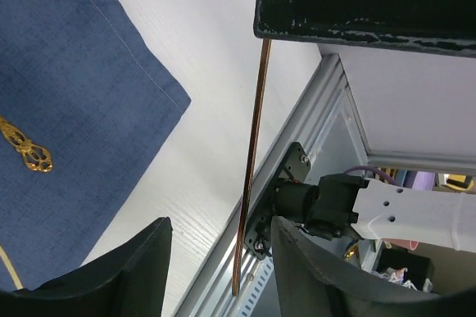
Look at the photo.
Question: Would packing the golden fork at (36, 155) away shrink the tally of items left of the gripper in the camera's view?
Answer: yes

Question: If only the left half of the picture were blacked out, would the cloth at (54, 56) be mostly blacked out too?
Answer: yes

